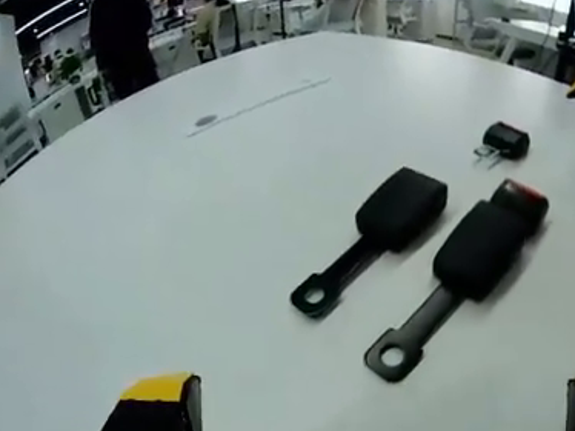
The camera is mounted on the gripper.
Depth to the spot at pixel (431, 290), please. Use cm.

20.8cm

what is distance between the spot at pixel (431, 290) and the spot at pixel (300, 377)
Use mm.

109mm

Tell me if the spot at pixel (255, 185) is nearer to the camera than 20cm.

nope

